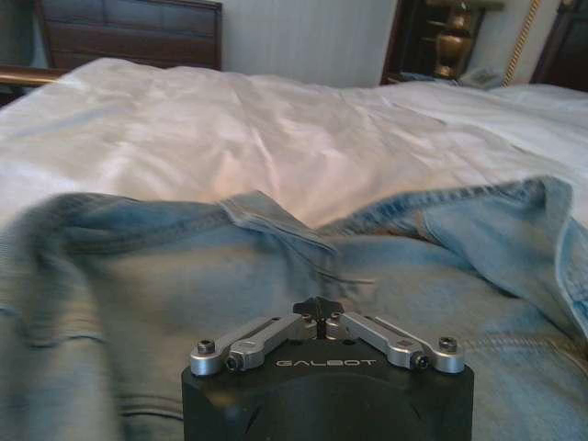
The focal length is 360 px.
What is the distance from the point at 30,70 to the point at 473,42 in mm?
2455

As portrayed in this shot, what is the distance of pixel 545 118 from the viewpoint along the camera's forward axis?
2.956ft

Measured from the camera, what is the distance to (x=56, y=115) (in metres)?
0.638

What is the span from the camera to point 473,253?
344mm

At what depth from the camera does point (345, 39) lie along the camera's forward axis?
3343 mm

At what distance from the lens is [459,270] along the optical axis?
0.361 meters

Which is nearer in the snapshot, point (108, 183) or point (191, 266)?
point (191, 266)

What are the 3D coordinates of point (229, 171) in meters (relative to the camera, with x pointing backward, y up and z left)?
(-0.503, 0.074, 0.091)

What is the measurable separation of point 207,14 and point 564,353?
9.424 ft

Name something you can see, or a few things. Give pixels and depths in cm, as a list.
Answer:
- jacket (183, 295): 23.4 cm

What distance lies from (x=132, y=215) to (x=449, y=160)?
610 mm

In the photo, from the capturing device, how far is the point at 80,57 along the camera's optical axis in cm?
245.1

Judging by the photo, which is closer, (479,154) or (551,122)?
(479,154)

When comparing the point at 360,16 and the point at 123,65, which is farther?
the point at 360,16

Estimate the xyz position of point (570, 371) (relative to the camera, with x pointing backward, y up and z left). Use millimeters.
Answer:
(-265, -108, -203)

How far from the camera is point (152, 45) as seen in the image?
2536 mm

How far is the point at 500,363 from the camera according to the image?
258mm

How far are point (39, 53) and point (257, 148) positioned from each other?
300.9 centimetres
